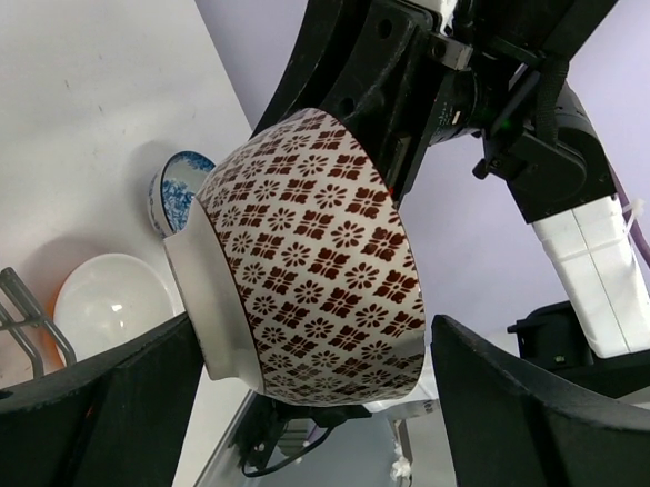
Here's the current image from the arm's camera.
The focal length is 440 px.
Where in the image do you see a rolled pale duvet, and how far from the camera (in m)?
not in frame
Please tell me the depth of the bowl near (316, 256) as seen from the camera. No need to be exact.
0.12 m
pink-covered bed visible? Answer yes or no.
no
